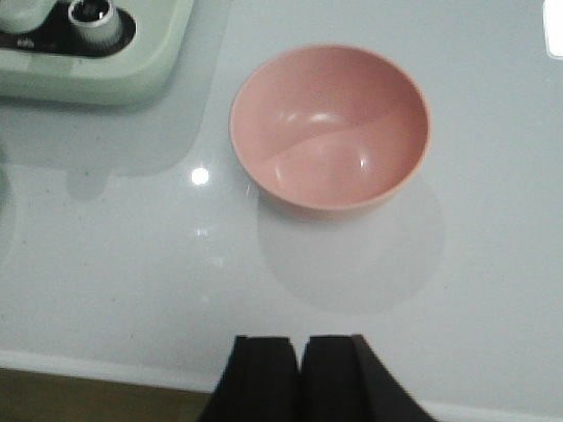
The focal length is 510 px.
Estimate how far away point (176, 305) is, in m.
0.35
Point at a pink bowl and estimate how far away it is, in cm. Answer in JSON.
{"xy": [331, 119], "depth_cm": 40.2}
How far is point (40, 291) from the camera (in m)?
0.35
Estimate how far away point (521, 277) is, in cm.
35.7
